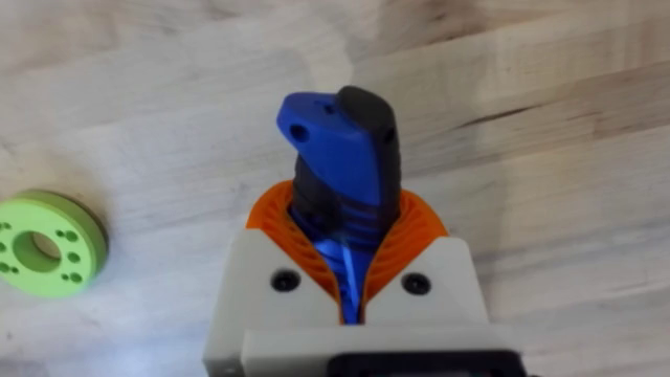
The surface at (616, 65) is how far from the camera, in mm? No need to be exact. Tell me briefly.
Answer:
Maybe 277 mm.
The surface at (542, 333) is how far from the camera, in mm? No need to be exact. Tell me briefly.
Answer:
It's roughly 352 mm from the lens.
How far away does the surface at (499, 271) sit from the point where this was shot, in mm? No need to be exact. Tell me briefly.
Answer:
332 mm, roughly.
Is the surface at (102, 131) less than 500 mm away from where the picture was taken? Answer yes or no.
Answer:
yes
